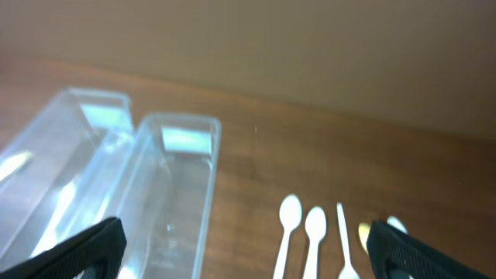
Please say if the spoon at (290,211) is on the left or right of the tool.
[A] right
[B] left
A
Would a 0.43 metres advance of the TCP along its approach vector fall short of the spoon at (290,211)?
[A] Yes
[B] No
B
